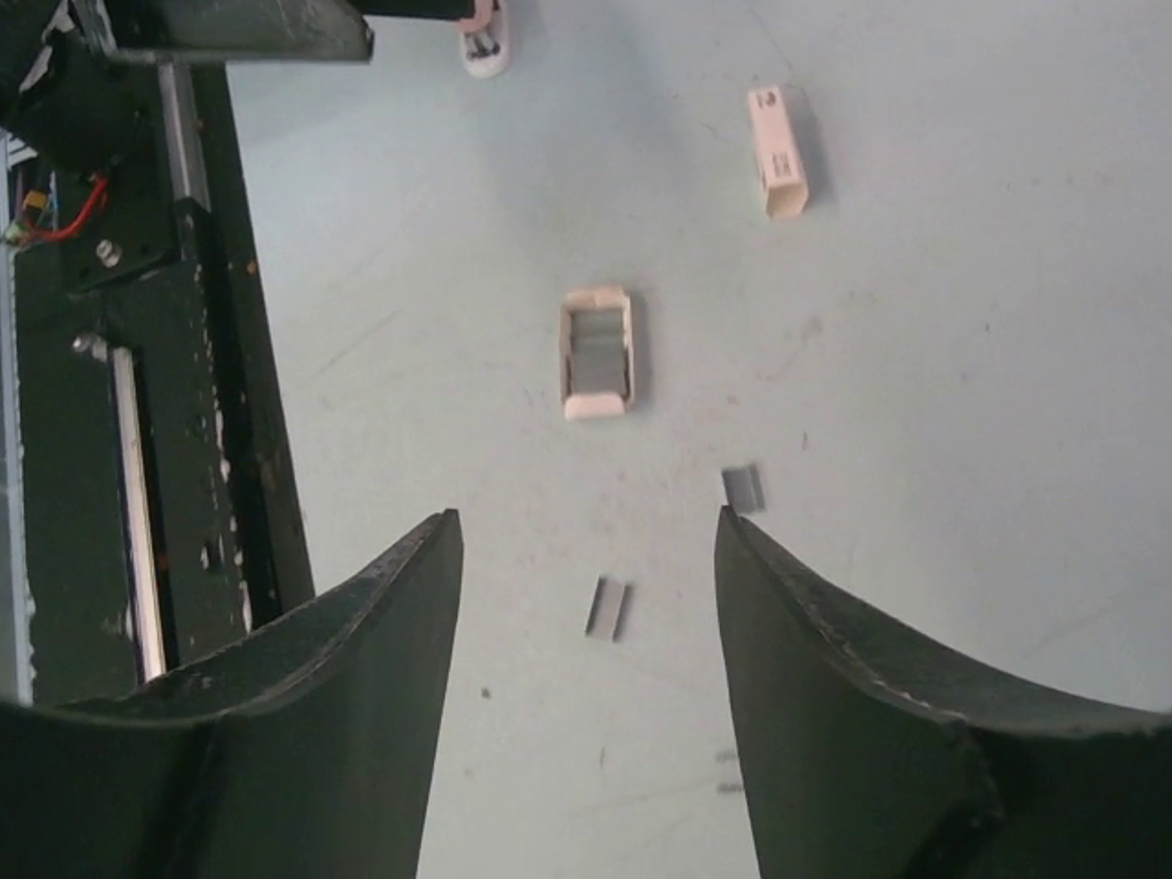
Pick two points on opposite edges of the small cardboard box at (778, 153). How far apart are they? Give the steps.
Actual size ≈ 6.2 cm
Edges: (767, 89), (790, 217)
Apparent size = √((790 − 767)² + (217 − 89)²) = 130 px
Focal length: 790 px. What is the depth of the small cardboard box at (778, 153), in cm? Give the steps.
Distance = focal length × actual size / apparent size = 790 × 6.2 / 130 = 37.7 cm
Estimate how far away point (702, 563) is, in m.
0.350
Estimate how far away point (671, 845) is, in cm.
32.1
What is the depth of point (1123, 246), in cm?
35.5
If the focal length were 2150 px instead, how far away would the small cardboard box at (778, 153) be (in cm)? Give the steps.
Distance = focal length × actual size / apparent size = 2150 × 6.2 / 130 = 102.5 cm
